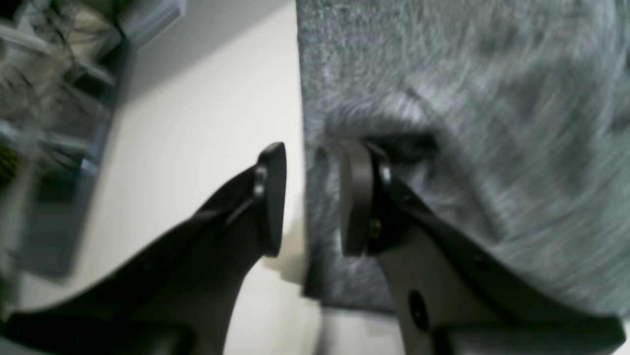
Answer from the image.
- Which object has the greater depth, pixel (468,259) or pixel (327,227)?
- pixel (327,227)
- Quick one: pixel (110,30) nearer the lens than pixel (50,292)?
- nope
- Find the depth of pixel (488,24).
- 136 mm
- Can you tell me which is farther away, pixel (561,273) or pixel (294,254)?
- pixel (294,254)
